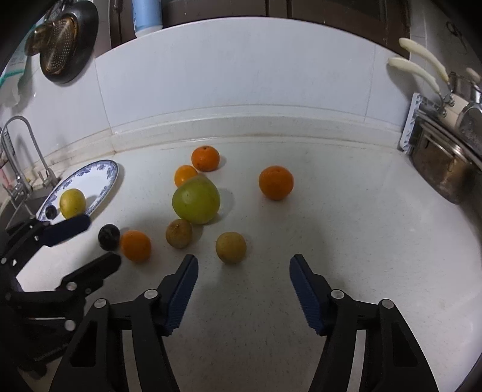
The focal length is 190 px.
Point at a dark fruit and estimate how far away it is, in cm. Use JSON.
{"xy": [109, 234], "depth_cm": 16.0}
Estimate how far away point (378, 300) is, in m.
0.122
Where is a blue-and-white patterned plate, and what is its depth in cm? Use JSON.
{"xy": [94, 180], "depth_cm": 26.9}
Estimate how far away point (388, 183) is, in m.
0.243
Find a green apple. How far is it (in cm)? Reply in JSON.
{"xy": [196, 200], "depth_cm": 16.8}
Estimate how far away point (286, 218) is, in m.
0.200
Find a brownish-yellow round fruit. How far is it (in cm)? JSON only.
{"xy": [179, 230], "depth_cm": 16.2}
